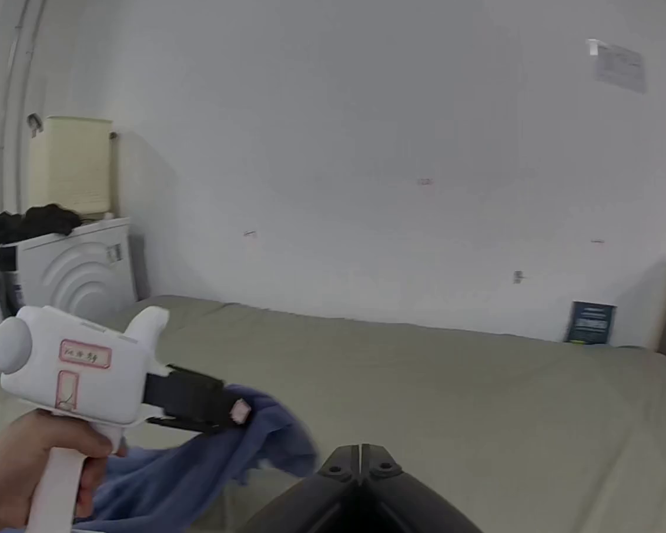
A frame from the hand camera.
Input: Depth reading at pixel (547, 498)? Answer in mm. Format: JSON
Output: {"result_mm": 342}
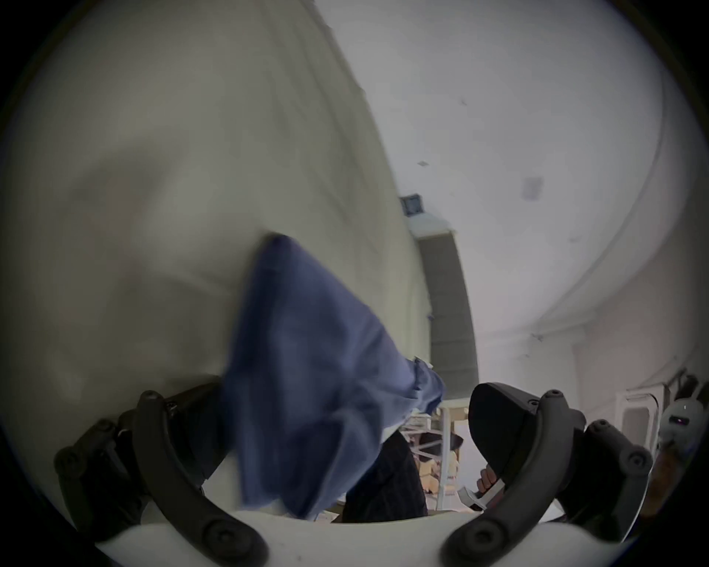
Input: Depth reading at pixel (418, 230)? Answer in mm. Format: JSON
Output: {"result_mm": 1413}
